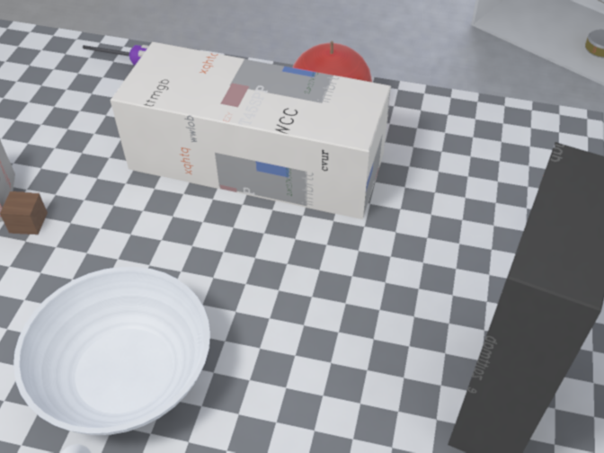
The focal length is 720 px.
The camera sees the bowl at (x=111, y=350) at a depth of eighteen inches.
The camera sees the surface at (x=164, y=66) at a depth of twenty-one inches.
The camera sees the surface at (x=385, y=129) at a depth of twenty-one inches.
The camera sees the block at (x=23, y=213) at a depth of twenty inches.
The camera sees the box at (x=253, y=128) at a depth of nineteen inches.
The camera sees the surface at (x=274, y=167) at a depth of twenty inches.
The block at (x=23, y=213) and the box at (x=253, y=128) are seven inches apart.
From where the picture was taken, the surface at (x=546, y=318) is about twelve inches away.
